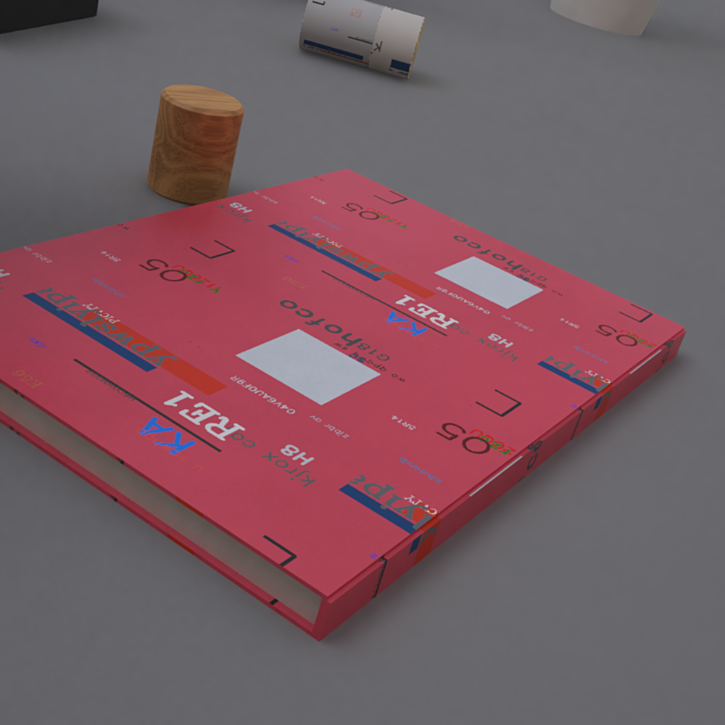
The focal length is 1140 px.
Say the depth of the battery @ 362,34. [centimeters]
59.5cm.
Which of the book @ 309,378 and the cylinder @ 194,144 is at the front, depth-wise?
The book.
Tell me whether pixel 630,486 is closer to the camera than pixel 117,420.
No.
